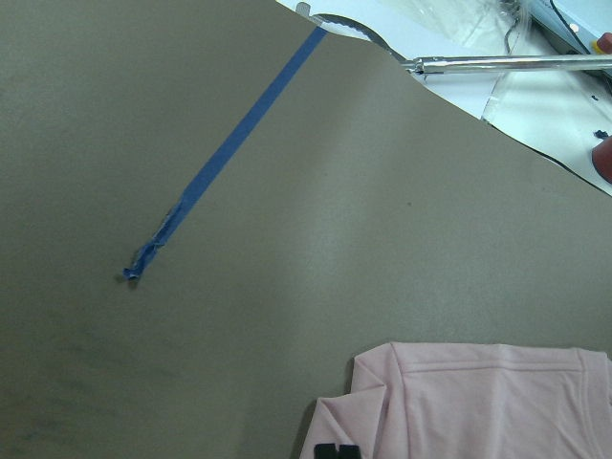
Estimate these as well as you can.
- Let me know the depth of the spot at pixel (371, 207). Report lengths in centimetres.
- ~26.6 centimetres
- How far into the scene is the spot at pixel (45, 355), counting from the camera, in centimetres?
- ~18.0 centimetres
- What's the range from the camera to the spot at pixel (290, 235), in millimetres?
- ~240 millimetres
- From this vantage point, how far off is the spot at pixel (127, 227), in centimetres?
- ~21.6 centimetres
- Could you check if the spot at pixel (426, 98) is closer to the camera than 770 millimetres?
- yes
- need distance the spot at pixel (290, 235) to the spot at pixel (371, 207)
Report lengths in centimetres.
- ~5.7 centimetres
